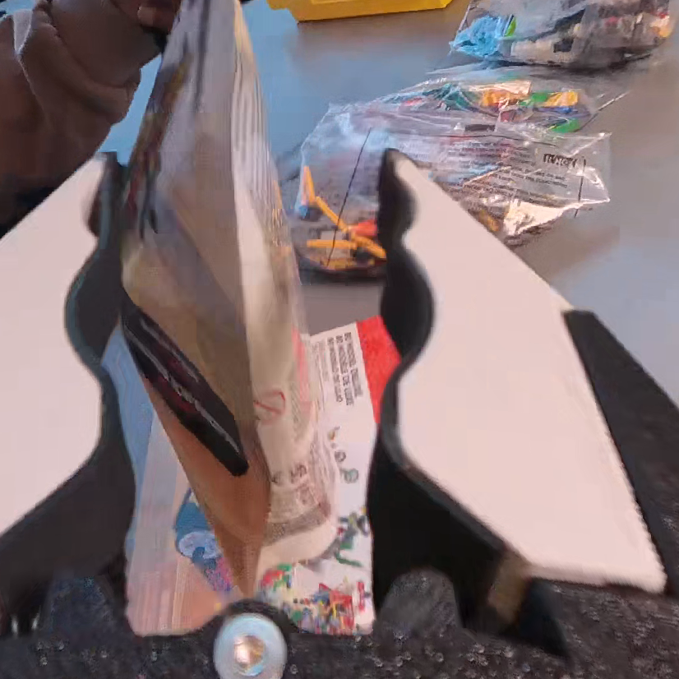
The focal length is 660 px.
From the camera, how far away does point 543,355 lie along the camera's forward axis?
0.090m

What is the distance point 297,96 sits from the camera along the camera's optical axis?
1.784 feet

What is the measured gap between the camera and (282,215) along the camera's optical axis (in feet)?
0.480

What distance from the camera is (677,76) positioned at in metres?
0.386

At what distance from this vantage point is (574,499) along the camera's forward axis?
0.246 feet

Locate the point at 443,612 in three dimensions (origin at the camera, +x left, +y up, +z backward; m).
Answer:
(-0.008, -0.022, -0.064)

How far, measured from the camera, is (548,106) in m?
0.379

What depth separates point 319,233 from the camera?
1.087ft

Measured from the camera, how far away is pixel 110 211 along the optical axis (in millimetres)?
109

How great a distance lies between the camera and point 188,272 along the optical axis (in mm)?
138
